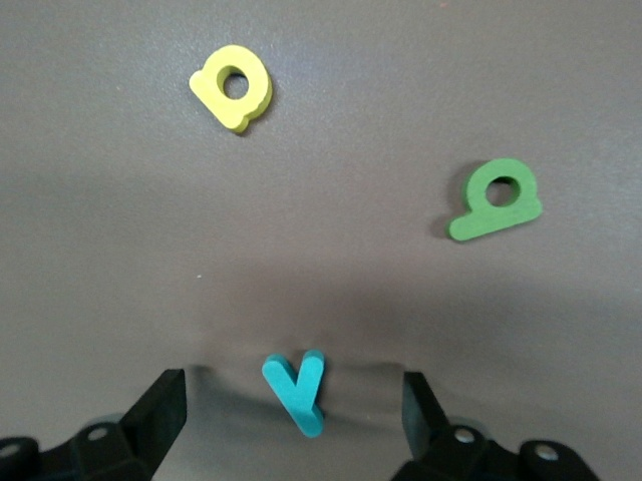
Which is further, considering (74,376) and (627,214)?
(74,376)

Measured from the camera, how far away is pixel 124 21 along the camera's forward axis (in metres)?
0.143

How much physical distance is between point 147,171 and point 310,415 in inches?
4.42

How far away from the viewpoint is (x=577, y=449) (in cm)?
15.0

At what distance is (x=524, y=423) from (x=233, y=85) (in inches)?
6.74

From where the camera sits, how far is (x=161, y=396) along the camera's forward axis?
0.423 feet

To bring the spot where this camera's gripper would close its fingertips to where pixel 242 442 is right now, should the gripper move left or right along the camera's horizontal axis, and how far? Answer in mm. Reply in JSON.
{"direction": "left", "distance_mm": 23}

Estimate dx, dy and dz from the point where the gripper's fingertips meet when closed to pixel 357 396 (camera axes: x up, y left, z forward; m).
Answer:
(-0.002, -0.024, -0.010)

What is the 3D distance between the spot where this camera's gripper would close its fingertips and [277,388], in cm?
1.8

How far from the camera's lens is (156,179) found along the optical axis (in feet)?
0.488

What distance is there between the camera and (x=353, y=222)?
14.6cm

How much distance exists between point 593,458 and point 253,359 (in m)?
0.139

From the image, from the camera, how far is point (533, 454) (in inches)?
3.82

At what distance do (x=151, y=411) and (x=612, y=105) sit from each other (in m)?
0.187

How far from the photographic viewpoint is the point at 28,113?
0.489ft

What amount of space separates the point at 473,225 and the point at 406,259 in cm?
2.7

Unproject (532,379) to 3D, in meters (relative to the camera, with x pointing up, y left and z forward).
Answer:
(-0.053, -0.080, 0.148)

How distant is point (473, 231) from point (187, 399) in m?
0.130

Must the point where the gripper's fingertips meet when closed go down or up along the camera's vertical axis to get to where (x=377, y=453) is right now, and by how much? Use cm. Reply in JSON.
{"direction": "down", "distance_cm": 2.6}

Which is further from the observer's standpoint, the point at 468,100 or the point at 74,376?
the point at 74,376

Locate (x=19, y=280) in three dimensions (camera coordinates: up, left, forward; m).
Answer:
(-0.016, 0.124, 0.157)

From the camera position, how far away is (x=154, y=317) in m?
0.155

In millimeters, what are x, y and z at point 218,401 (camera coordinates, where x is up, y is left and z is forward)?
(-65, 43, 158)

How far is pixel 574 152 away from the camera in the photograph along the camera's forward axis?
13.8 cm
